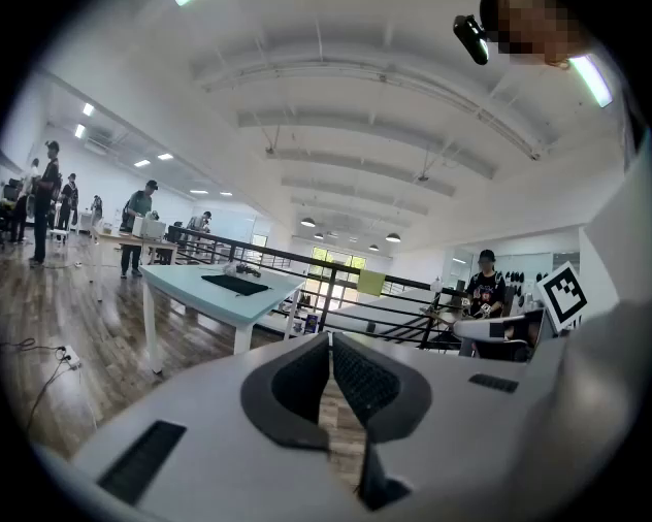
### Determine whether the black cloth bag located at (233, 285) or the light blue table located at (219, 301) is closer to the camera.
The light blue table sits closer.

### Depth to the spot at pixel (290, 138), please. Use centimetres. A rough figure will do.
Approximately 318 centimetres.

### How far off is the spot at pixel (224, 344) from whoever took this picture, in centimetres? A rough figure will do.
The camera is 126 centimetres from the spot at pixel (224, 344).

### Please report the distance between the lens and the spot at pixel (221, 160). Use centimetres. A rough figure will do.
Somewhere near 258 centimetres.

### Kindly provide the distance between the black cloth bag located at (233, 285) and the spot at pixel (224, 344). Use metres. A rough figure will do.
Straight line: 0.92 metres.

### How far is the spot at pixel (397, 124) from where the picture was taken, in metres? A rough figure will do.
2.14 metres or so.

